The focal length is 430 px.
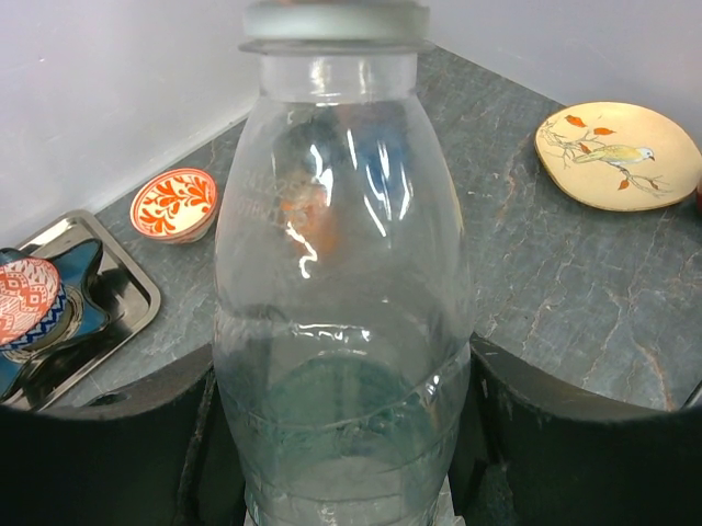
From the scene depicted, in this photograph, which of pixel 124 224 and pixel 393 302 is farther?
pixel 124 224

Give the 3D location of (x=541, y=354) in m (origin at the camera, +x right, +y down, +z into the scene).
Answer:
(0.195, 0.095, 0.453)

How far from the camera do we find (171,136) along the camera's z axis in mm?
682

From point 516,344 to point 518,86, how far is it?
1.477 feet

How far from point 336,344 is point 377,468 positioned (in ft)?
0.086

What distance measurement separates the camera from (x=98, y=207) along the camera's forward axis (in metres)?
0.647

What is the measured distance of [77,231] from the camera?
0.616 metres

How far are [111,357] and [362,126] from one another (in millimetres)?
537

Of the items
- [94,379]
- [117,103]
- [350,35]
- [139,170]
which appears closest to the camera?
[350,35]

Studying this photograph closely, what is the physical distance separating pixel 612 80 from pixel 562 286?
13.86 inches

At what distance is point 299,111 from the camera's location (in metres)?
0.074

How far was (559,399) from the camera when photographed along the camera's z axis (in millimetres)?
75

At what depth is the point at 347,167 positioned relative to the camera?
0.244 ft

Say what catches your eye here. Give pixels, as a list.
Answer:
- clear bottle (342, 274)

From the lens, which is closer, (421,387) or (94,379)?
(421,387)

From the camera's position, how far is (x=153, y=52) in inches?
23.33

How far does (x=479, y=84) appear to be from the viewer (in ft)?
2.302

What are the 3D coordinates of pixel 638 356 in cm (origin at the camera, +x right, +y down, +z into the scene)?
(29.2, 9.5, 44.0)
